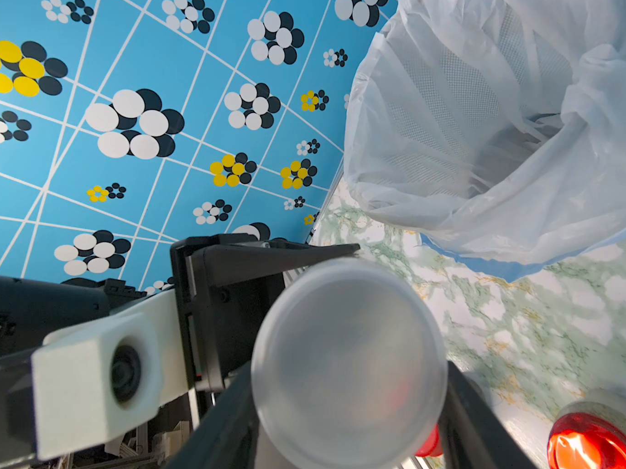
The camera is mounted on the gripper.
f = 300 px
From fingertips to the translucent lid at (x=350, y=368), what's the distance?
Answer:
Roughly 0.013 meters.
